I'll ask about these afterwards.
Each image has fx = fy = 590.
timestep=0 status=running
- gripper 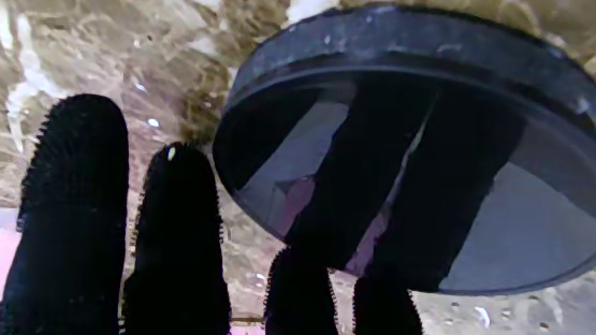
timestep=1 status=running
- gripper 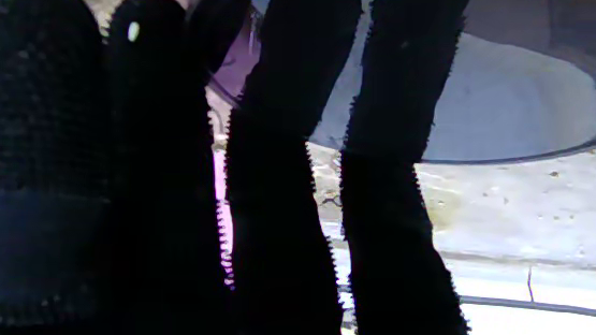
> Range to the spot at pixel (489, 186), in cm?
26.2 cm
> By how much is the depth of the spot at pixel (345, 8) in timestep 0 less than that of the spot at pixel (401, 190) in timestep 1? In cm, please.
2.6 cm
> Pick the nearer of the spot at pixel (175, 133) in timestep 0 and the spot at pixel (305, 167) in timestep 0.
the spot at pixel (305, 167) in timestep 0
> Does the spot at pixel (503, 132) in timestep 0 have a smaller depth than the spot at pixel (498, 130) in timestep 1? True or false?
true
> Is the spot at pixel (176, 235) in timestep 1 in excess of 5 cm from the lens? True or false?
true
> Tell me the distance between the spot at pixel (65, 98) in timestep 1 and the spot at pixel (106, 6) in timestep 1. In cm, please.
5.6 cm
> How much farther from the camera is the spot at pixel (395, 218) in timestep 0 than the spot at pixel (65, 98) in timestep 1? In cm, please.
4.5 cm
